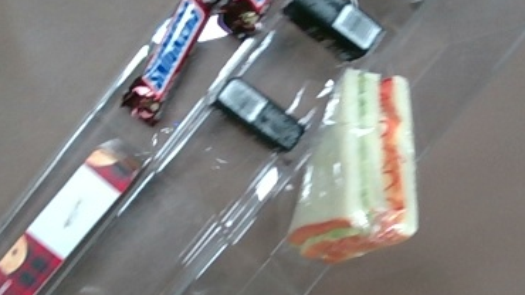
max dimension of the sandwich: 145 mm
camera depth of the sandwich: 349 mm
